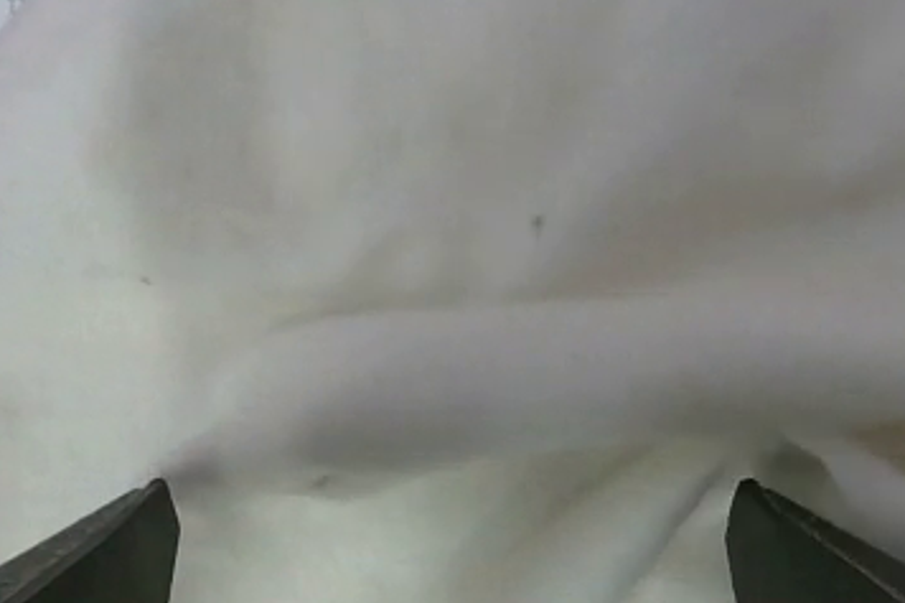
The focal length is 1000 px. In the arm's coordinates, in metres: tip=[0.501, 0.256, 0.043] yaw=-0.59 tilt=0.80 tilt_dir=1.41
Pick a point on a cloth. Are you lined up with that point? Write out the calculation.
Cloth: pixel (491, 159)
Where the gripper would land if lowered straight down: (491, 486)
Error right in the image ≈ -0.002 m
Error up in the image ≈ 0.054 m
Image right, in the arm's axes = (cos(yaw), sin(yaw)) = (cos(-0.59), sin(-0.59)) = (0.831, -0.556)
Image up, in the arm's axes = (-sin(yaw), cos(yaw)) = (0.556, 0.831)
Move = error right × image right + error up × image up = -0.002 × (0.831, -0.556) + 0.054 × (0.556, 0.831) = (0.028, 0.046) m
Goal = tip + move = (0.501, 0.256) + (0.028, 0.046) = (0.529, 0.302) m
Distance to move = √(0.028² + 0.046²) = 0.054 m
Lined up (within 0.02 m)? 0.054 ≥ 0.02, so no
